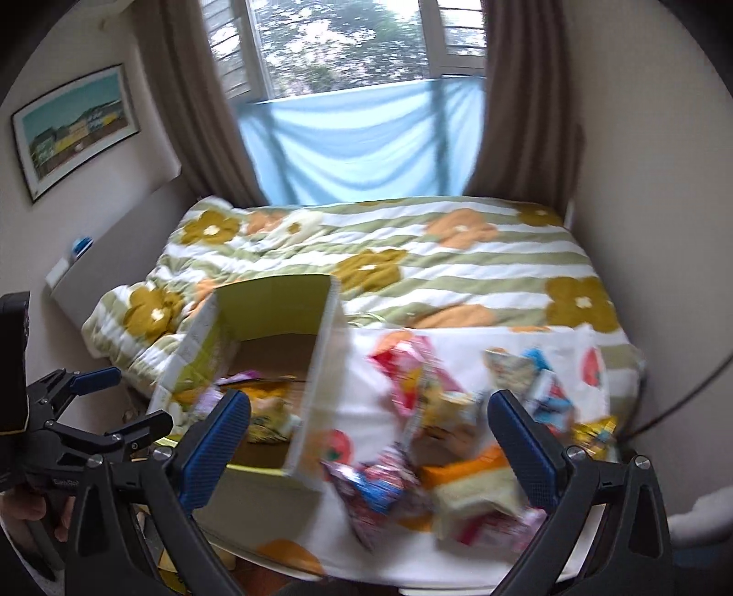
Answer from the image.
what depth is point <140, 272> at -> Close to 99.2 centimeters.
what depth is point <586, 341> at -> Close to 38.1 centimeters.
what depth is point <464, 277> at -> Close to 84.2 centimeters.
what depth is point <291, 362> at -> Close to 47.5 centimeters.
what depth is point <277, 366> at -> Close to 47.3 centimeters.
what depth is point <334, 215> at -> Close to 120.6 centimeters.
